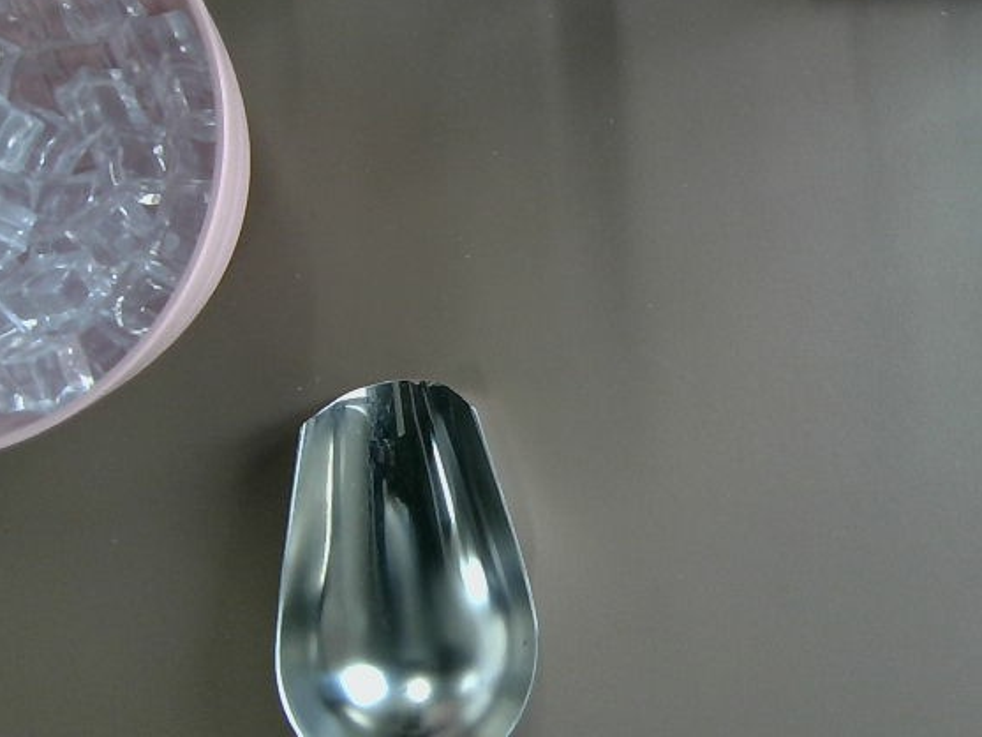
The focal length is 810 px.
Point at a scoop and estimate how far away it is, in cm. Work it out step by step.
Pixel: (406, 635)
Edge pixels: (284, 558), (520, 558)
Size in pixels = 520 − 284 = 236 px
Actual size ≈ 9.0 cm
Distance = focal length × actual size ÷ size in pixels = 810 × 9.0 ÷ 236 = 30.9 cm
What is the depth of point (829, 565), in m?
0.343
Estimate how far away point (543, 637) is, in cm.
34.2
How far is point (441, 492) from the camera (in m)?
0.319
